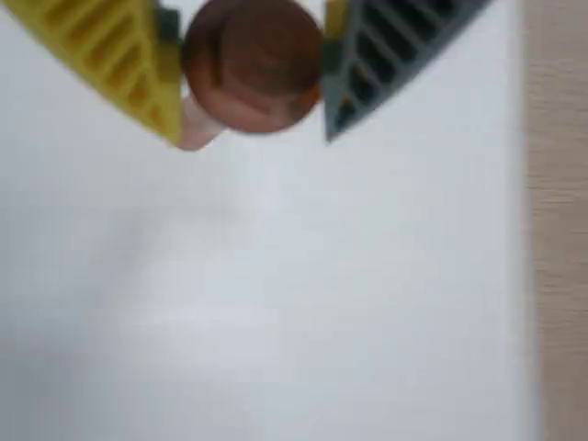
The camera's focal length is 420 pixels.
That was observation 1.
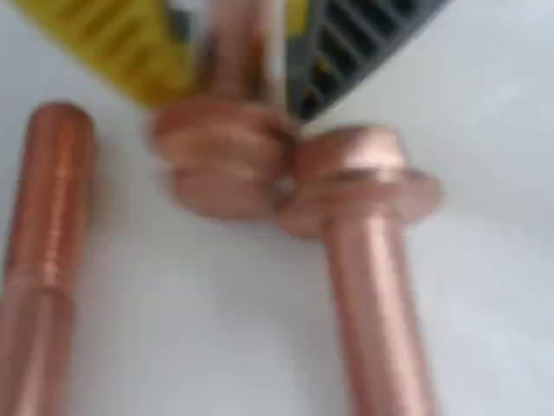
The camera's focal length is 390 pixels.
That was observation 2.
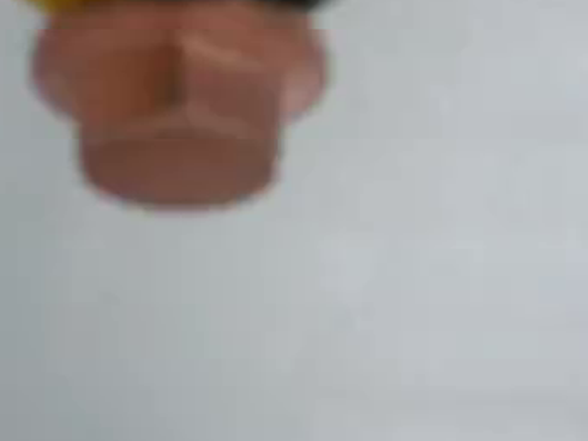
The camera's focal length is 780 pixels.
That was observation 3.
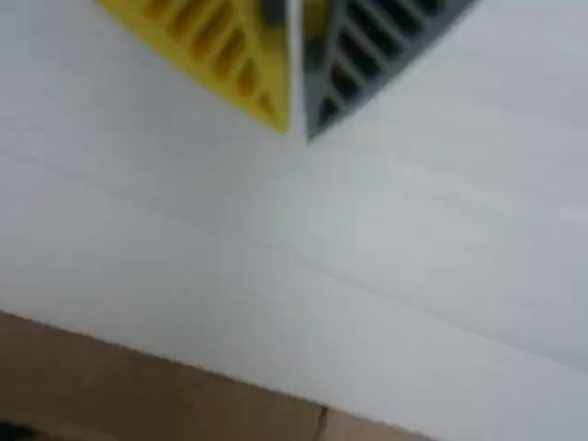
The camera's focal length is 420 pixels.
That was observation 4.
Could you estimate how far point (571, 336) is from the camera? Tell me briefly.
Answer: It's 25.7 centimetres away.
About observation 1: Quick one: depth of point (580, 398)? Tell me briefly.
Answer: Somewhere near 17.7 centimetres.
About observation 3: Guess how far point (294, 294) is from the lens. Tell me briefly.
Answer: Its depth is about 22.2 centimetres.
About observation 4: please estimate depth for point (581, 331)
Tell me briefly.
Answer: Point (581, 331) sits about 25.8 centimetres away.
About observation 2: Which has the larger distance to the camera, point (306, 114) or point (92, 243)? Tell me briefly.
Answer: The farther one is point (92, 243).
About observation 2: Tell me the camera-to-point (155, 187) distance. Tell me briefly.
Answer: The depth is 11.4 centimetres.
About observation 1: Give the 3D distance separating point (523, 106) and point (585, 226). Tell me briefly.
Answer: Looks like 6.1 centimetres.
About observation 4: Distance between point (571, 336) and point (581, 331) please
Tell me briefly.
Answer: Somewhere around 0.7 centimetres.
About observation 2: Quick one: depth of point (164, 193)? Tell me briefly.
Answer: Maybe 11.5 centimetres.
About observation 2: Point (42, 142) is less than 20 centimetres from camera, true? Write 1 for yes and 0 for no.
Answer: 1
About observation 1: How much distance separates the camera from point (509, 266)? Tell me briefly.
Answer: It's about 19.2 centimetres away.
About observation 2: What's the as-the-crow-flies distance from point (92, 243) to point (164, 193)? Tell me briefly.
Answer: Estimated: 2.7 centimetres.
